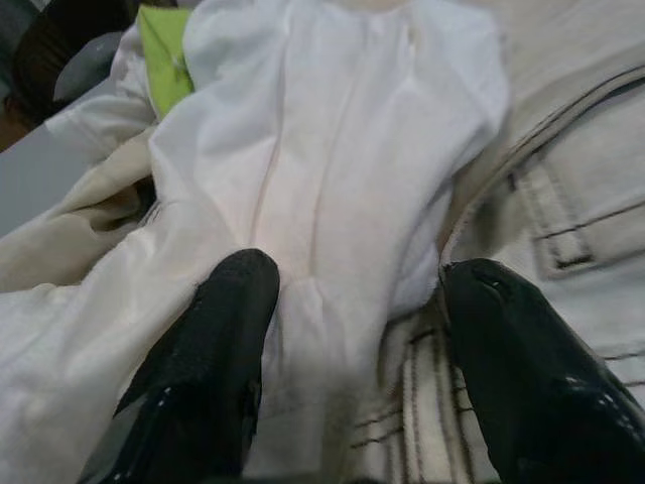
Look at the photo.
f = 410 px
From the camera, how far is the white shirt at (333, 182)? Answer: Around 4.8 inches.
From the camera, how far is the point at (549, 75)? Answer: Around 4.6 inches.
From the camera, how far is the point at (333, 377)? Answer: Around 3.5 inches.
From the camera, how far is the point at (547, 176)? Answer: Around 4.2 inches.
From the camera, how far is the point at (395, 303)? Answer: Around 3.9 inches.
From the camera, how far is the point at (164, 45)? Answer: Around 8.4 inches.
